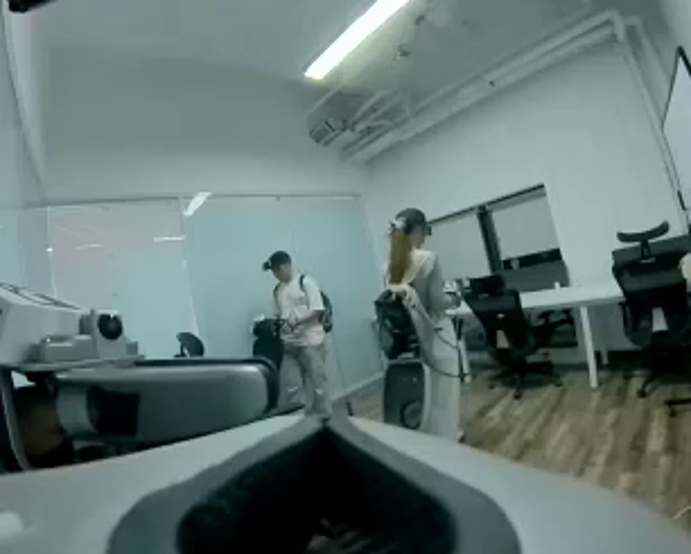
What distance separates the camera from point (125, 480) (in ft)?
0.20

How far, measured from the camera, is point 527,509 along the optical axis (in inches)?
2.34

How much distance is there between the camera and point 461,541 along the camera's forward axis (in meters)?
0.06

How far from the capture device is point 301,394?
302.8 centimetres

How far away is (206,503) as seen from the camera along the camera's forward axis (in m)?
0.06
